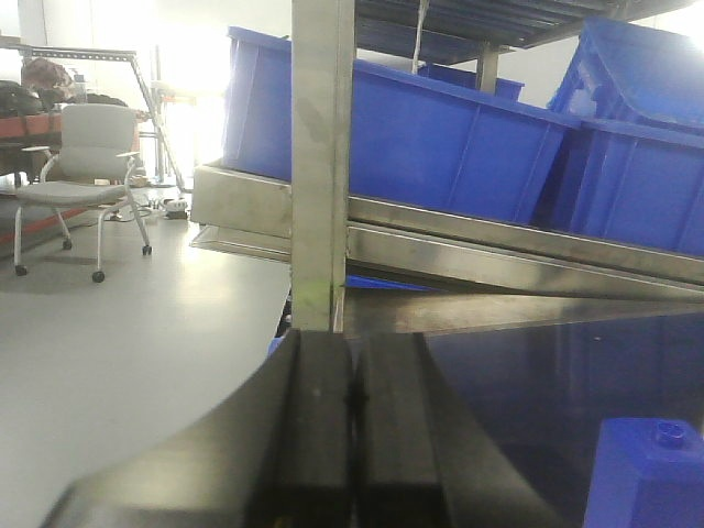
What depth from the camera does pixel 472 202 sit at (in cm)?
74.5

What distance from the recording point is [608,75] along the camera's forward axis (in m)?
0.750

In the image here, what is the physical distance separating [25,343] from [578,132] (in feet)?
6.091

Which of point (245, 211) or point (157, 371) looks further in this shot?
point (157, 371)

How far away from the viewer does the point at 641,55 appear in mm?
908

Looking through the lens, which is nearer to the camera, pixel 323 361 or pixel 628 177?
pixel 323 361

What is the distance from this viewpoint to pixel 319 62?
0.573 meters

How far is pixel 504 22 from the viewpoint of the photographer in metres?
1.397

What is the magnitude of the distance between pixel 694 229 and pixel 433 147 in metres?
0.350

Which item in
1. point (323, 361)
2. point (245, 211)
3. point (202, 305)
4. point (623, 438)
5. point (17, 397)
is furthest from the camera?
point (202, 305)

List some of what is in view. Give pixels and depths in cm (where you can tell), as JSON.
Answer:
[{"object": "steel shelf post", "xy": [322, 165], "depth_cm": 59.6}, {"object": "office chair", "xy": [94, 165]}]

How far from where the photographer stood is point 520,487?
2.74 inches

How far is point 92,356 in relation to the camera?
1796 millimetres

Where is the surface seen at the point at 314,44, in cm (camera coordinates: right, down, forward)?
(-2.5, -20.3, 56.9)

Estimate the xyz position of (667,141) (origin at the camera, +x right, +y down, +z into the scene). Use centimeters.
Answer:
(39.8, -11.8, 66.0)

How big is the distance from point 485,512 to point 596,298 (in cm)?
65.1

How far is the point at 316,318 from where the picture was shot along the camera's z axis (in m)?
0.638

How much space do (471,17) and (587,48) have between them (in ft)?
2.009
